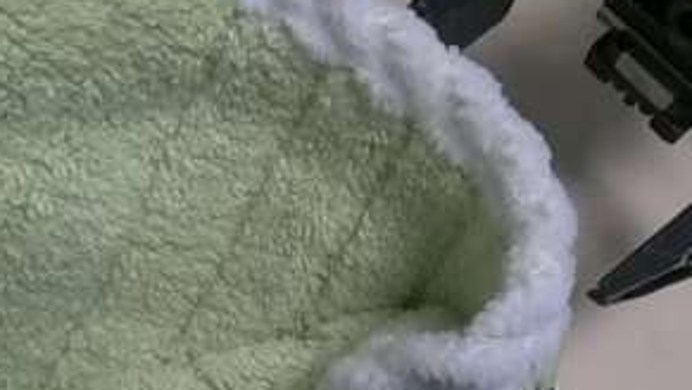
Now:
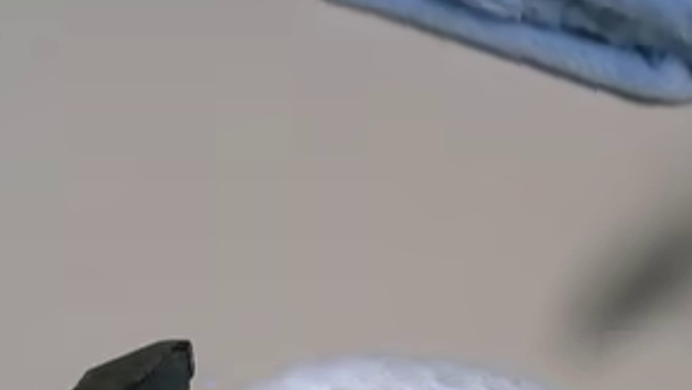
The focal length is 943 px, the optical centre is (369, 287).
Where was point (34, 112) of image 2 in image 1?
out of view
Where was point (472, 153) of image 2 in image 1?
out of view
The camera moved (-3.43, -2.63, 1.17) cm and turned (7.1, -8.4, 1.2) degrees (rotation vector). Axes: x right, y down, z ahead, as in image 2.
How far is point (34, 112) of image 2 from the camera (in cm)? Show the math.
In image 1: out of view, so can't triangulate
Estimated depth ≈ 27.9 cm
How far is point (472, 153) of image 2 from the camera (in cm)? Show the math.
In image 1: out of view, so can't triangulate
Estimated depth ≈ 30.1 cm
